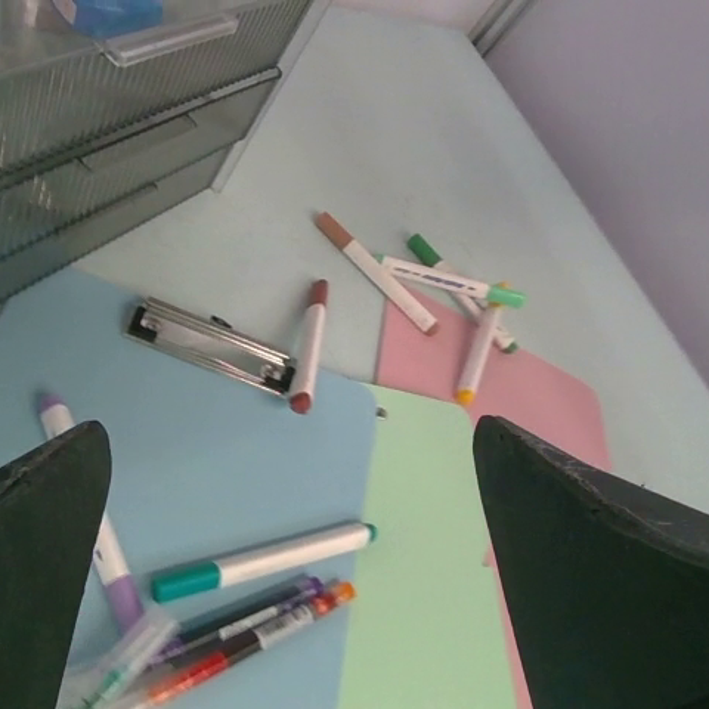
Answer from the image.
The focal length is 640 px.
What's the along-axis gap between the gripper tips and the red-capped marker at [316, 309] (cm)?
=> 20.4 cm.
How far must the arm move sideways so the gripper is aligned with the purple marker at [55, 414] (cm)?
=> That's 11.2 cm to the left.
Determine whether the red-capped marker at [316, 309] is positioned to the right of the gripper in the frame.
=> Yes.
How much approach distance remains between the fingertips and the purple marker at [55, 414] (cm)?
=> Close to 8.9 cm.
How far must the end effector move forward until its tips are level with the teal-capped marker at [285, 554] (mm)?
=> The teal-capped marker at [285, 554]: 44 mm.
